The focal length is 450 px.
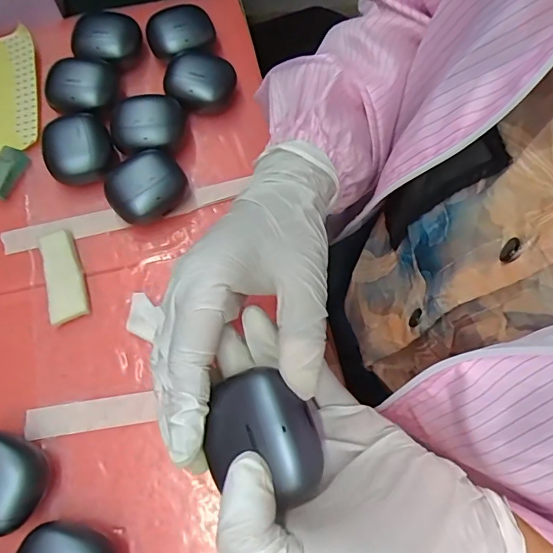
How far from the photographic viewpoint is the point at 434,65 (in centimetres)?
25.6

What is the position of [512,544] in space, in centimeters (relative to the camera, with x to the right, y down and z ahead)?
(8.9, 10.1, 16.9)

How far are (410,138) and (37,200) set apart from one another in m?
0.28

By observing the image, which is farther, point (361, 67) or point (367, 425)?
point (361, 67)

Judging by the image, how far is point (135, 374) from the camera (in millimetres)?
301

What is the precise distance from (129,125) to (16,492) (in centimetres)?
25.4

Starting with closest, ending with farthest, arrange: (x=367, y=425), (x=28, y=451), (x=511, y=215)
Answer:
(x=511, y=215)
(x=367, y=425)
(x=28, y=451)

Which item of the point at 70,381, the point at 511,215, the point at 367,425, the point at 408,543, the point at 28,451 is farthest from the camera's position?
the point at 70,381

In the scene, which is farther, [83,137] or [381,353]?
[83,137]

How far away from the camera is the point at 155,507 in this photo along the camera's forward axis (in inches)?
10.77

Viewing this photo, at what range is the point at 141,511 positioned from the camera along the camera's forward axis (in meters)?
0.27

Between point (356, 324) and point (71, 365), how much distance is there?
0.642 feet

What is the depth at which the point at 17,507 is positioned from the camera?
254mm

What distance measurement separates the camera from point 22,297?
0.32 metres

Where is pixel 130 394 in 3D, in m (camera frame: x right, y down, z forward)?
(-0.097, 0.078, 0.297)

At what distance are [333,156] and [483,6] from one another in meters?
0.10

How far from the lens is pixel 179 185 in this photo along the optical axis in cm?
32.9

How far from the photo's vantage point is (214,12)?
433 millimetres

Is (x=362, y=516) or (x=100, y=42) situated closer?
(x=362, y=516)

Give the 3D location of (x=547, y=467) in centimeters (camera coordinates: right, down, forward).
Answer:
(10.2, 7.2, 16.9)

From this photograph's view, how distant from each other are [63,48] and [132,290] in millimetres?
245

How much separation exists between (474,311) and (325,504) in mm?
103

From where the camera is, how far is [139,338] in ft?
1.02
